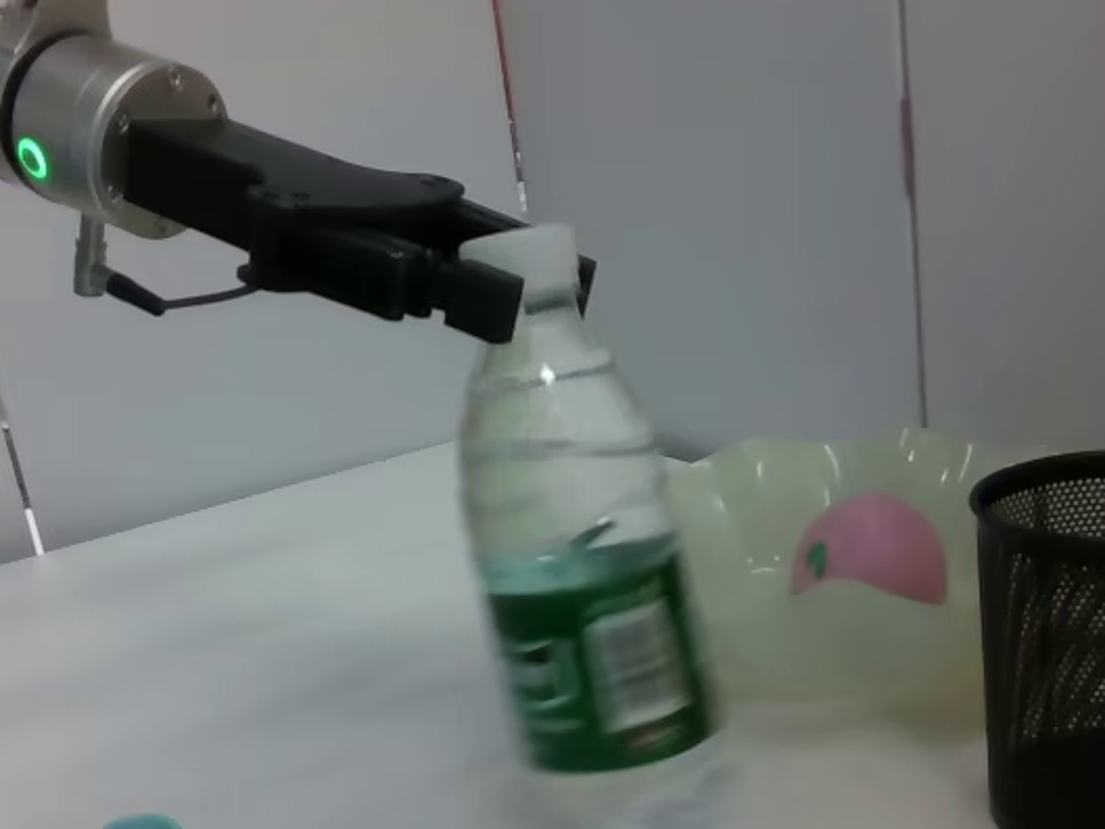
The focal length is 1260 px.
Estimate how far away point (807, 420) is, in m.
0.73
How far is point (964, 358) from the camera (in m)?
0.61
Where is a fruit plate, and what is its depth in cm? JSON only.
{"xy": [844, 646], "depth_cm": 45.8}
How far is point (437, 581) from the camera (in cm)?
68.7
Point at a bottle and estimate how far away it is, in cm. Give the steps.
Location: (575, 552)
Edge pixels: (482, 579), (674, 538)
Apparent size = sqrt((674 - 482)^2 + (579 - 538)^2) = 196 px
Physical size: about 5.5 cm
Depth = focal length * physical size / apparent size = 1260 * 5.5 / 196 = 35.4 cm
